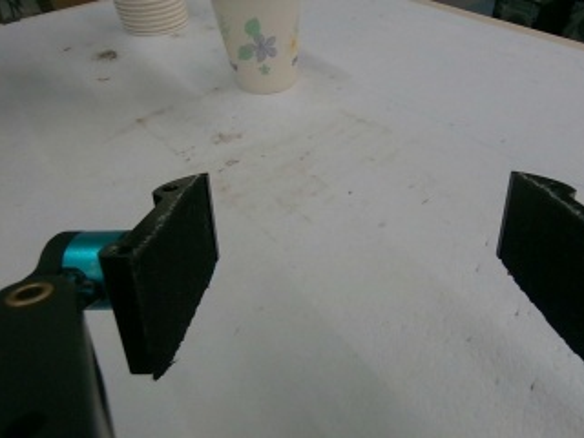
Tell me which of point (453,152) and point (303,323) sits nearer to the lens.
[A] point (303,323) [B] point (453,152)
[A]
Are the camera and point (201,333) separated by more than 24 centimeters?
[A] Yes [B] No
[B]
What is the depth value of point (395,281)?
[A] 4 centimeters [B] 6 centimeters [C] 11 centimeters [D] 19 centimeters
[D]
